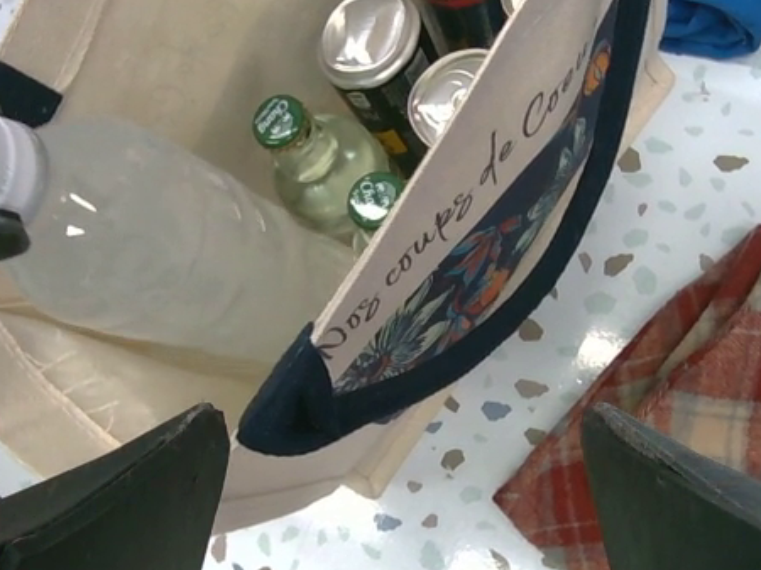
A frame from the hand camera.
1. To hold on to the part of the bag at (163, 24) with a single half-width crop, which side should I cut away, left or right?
right
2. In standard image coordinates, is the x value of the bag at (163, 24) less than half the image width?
yes
